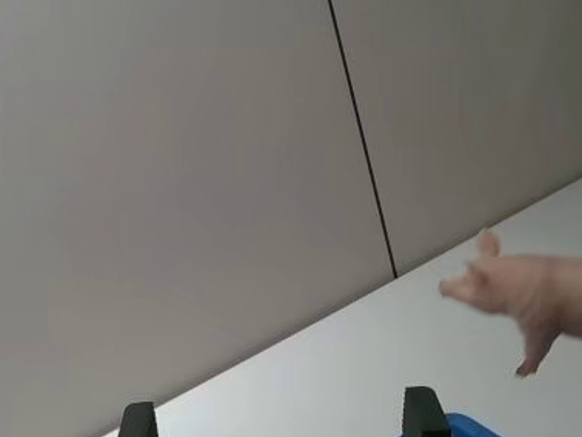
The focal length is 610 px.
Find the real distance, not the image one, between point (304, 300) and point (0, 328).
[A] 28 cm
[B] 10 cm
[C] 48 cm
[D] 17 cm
A
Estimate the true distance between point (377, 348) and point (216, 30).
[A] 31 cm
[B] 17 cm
A
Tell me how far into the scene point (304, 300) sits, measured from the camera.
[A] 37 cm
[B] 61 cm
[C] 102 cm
B
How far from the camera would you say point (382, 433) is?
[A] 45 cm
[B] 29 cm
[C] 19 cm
A
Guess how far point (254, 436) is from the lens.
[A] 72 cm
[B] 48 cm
B
